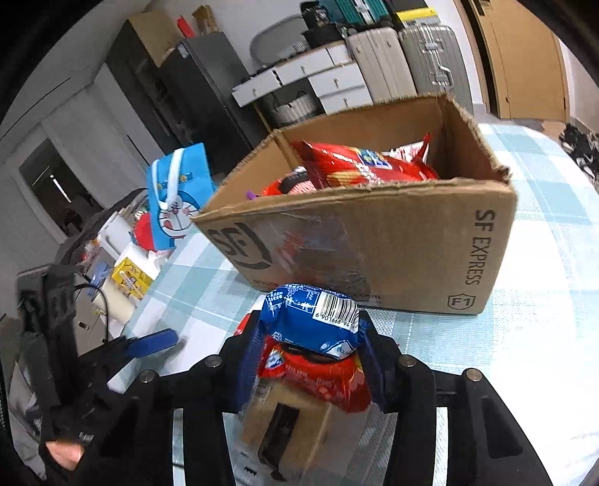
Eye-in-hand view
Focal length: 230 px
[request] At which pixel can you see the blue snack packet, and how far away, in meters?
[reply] <311, 323>, 0.115 meters
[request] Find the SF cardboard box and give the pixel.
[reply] <374, 244>
